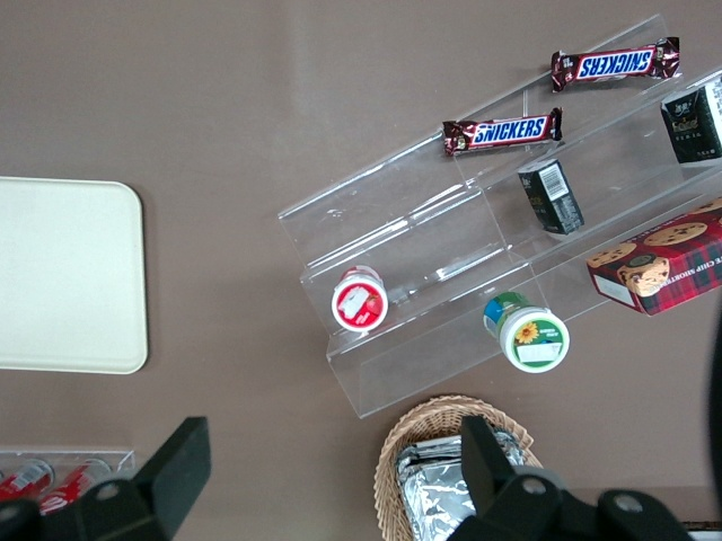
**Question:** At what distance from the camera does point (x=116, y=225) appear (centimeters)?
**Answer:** Approximately 57.9 centimeters.

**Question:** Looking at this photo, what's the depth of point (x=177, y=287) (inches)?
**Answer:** Approximately 23.2 inches.

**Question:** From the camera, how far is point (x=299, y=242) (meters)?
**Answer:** Approximately 0.574 meters.

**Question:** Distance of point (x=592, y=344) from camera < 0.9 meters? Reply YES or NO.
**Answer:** YES.

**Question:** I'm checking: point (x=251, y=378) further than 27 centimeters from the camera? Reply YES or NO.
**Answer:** YES.

